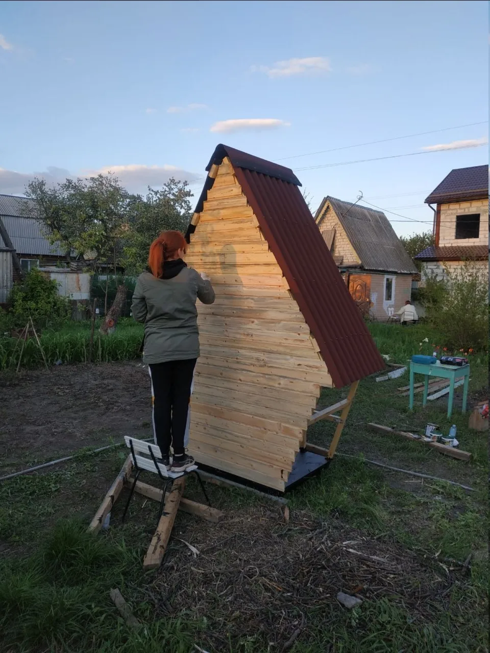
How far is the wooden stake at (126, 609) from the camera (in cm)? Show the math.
Endpoints: (111, 588), (136, 629)
Physical span ≈ 28.8 cm
Span in the image = sqrt((136 - 111)^2 + (629 - 588)^2) = 48 px
Focal length ≈ 450 px
Distance from the camera = focal length * physical span / span in the image = 450 * 28.8 / 48 = 270.0 cm
